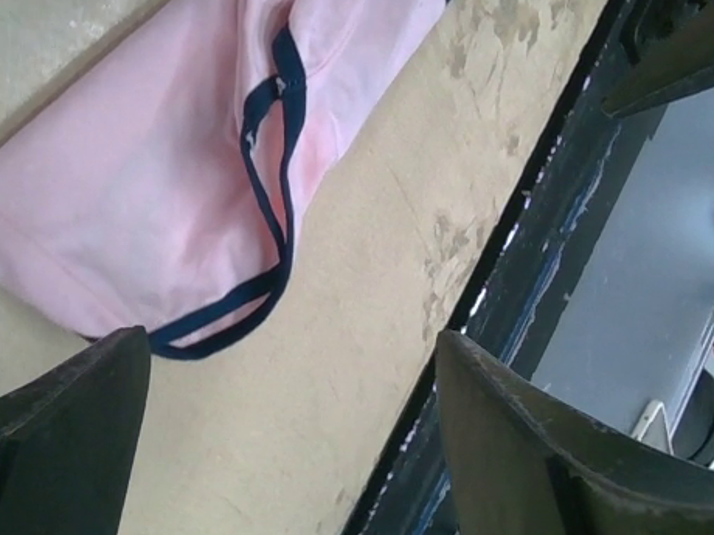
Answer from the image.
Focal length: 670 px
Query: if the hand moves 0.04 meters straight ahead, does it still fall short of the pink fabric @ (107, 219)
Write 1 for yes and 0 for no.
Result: 1
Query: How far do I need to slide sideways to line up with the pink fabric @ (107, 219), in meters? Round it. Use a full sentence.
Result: For the fingers to line up with the pink fabric @ (107, 219), the hand should shift 0.06 meters to the left.
